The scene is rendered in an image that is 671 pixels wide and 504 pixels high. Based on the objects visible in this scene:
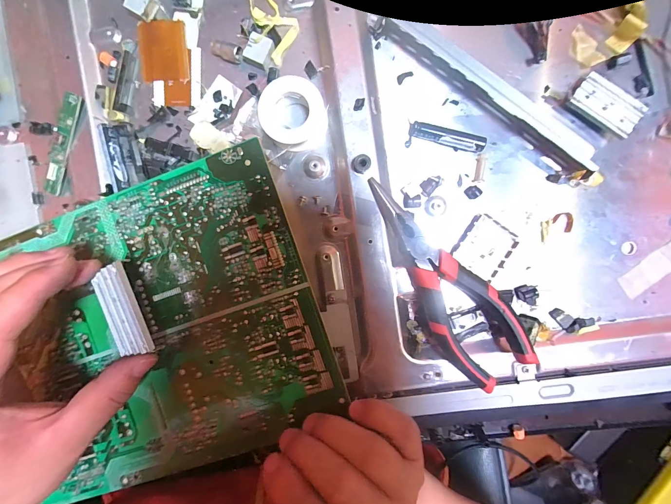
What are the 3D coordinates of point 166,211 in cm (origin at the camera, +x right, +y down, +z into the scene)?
(-11.4, -2.7, 20.6)

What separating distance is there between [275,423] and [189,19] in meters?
0.289

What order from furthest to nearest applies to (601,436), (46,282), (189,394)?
1. (601,436)
2. (189,394)
3. (46,282)

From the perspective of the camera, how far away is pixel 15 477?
0.153 metres

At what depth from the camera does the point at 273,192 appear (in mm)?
199

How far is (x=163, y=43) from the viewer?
0.218 metres

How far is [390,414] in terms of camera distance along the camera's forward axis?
7.35 inches

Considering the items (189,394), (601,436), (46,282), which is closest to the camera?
(46,282)

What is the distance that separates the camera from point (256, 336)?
8.04 inches

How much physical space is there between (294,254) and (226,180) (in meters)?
0.066

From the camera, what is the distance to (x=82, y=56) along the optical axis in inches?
8.60

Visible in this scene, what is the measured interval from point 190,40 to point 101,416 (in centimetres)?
25.3

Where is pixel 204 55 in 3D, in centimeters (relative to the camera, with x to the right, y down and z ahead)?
(-9.5, -14.2, 22.1)

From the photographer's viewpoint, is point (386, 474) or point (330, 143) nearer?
point (386, 474)

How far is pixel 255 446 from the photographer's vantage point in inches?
8.11

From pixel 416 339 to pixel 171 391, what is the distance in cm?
17.6

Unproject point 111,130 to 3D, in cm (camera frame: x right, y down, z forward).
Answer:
(-16.0, -8.7, 21.9)

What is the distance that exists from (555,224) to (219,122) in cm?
25.3

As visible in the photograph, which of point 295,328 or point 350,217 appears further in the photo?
point 350,217

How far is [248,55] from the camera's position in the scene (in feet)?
0.696

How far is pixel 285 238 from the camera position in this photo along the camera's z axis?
0.199 metres

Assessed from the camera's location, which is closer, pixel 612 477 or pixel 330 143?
pixel 330 143

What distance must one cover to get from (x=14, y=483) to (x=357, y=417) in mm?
179
